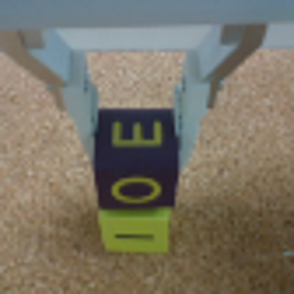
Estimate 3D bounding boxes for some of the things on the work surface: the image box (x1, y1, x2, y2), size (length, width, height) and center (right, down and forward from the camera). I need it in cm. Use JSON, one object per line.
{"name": "lime green block", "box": [98, 206, 172, 252], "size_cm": [3.8, 1.4, 3.3], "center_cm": [-0.3, 4.3, 18.7]}

